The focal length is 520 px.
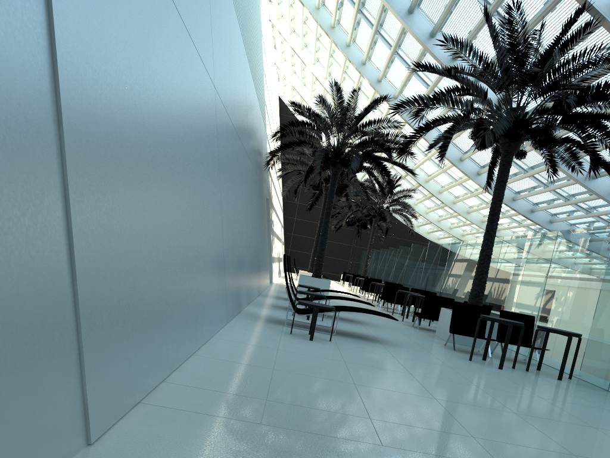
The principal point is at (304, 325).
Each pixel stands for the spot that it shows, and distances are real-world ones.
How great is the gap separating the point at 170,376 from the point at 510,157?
9.45 meters

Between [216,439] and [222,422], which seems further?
[222,422]

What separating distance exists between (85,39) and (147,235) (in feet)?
4.27

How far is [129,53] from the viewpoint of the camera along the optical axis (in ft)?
11.3

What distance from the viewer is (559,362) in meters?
9.60

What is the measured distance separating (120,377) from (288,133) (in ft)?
43.5

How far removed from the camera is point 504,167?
10.9 meters

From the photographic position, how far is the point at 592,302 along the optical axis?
29.2 ft

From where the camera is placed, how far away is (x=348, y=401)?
4.45m

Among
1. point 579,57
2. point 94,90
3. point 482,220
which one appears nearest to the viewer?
point 94,90

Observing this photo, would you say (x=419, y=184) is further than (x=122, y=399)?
Yes

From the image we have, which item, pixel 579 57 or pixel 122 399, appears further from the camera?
pixel 579 57

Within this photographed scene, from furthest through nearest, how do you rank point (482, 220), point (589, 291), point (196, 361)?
point (482, 220) > point (589, 291) > point (196, 361)

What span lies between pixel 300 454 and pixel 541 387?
17.4 feet

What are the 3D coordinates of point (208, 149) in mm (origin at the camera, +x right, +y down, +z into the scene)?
(-1198, -2172, 6425)

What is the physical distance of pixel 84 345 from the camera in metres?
2.56

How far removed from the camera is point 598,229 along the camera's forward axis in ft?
30.0

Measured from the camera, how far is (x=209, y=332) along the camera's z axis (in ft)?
19.9

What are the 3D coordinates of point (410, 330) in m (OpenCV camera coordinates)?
(2.42, 0.10, 11.94)

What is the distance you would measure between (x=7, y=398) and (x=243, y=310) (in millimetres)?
7725

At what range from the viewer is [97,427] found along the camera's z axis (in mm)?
2689

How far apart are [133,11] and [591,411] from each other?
6.07 meters

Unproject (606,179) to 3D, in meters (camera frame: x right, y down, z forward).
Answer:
(9.52, -4.62, 16.38)
